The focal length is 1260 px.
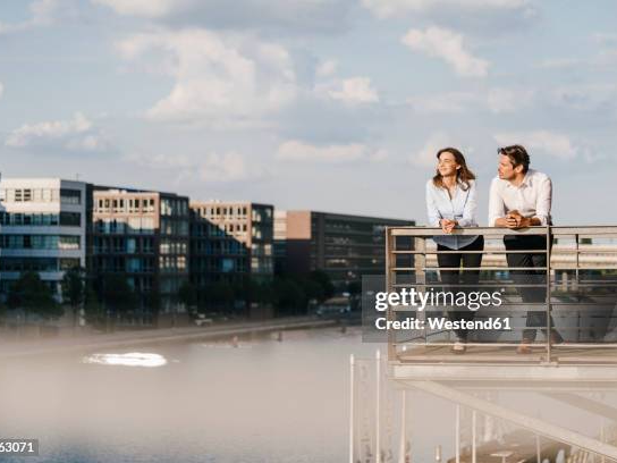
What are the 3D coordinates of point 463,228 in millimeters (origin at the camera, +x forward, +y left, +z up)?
(10189, -1247, 23)

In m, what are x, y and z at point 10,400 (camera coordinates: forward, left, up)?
(77.12, 18.19, -10.29)

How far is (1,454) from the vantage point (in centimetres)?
5793

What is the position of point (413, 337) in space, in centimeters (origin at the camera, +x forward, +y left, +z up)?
(1041, -86, -87)

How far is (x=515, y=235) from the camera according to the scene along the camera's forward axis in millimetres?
10301

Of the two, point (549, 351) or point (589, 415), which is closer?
point (549, 351)

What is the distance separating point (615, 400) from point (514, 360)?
6363 centimetres

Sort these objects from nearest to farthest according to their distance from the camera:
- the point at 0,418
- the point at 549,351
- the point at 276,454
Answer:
the point at 549,351 → the point at 276,454 → the point at 0,418

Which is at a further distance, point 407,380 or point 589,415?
point 589,415

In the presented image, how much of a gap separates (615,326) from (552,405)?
215ft

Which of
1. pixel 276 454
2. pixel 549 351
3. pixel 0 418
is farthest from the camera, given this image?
pixel 0 418

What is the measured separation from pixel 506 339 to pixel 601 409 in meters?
1.39

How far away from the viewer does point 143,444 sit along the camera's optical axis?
197ft

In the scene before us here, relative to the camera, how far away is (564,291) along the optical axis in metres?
11.8

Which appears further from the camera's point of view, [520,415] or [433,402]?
[433,402]

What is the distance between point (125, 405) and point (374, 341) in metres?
68.9

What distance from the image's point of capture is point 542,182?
10514 millimetres

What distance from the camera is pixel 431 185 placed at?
10.7 metres

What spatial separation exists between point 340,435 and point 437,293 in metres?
53.0

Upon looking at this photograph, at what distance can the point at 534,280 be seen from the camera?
10295mm

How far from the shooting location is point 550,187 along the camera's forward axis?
10.5 metres

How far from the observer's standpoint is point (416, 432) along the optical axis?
61.5 m

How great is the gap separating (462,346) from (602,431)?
2786cm
